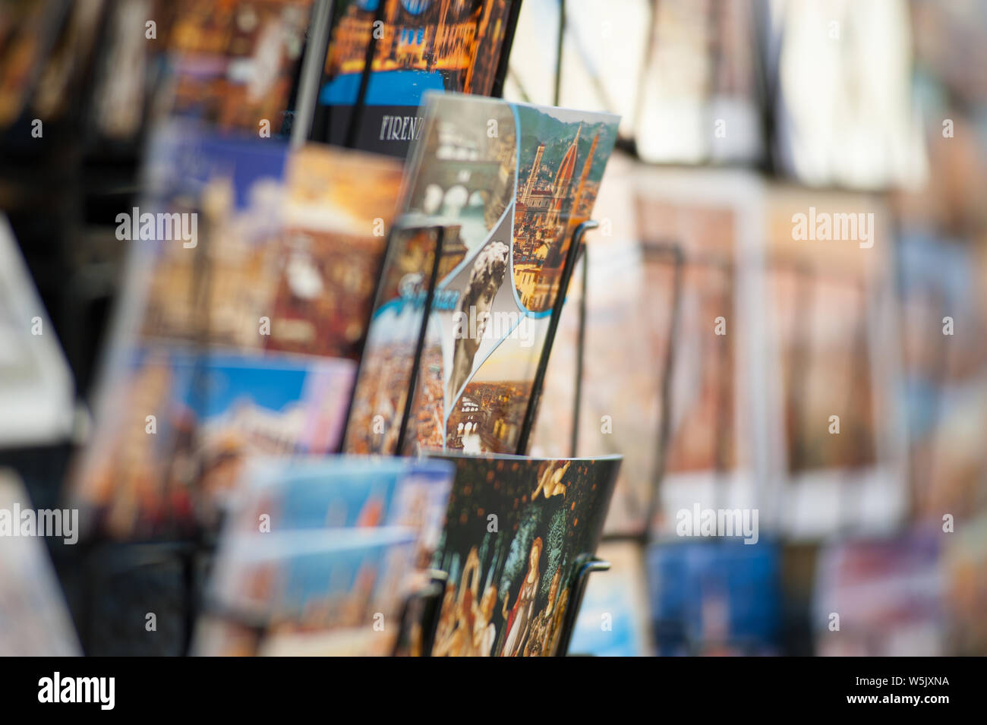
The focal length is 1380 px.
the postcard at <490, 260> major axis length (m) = 0.135
